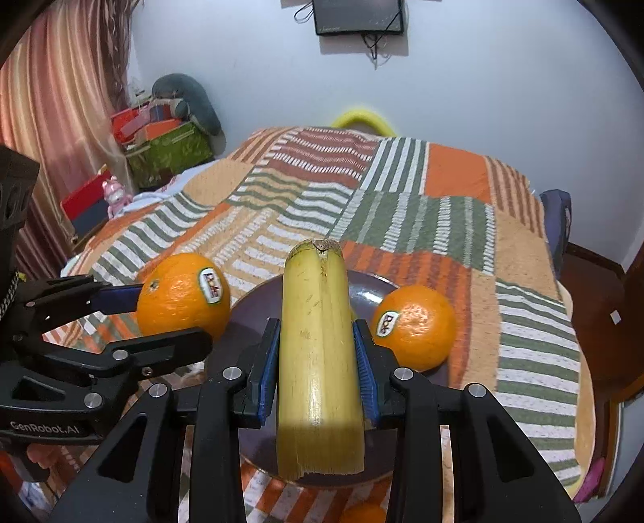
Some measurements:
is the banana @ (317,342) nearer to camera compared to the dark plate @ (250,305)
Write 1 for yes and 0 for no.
1
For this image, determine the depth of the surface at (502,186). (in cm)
about 31.3 centimeters
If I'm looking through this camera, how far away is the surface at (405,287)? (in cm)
about 17.7 centimeters
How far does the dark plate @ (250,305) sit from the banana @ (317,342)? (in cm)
about 13.8 centimeters
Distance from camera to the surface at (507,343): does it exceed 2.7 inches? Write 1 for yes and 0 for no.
1
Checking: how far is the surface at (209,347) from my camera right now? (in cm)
about 11.0 centimeters
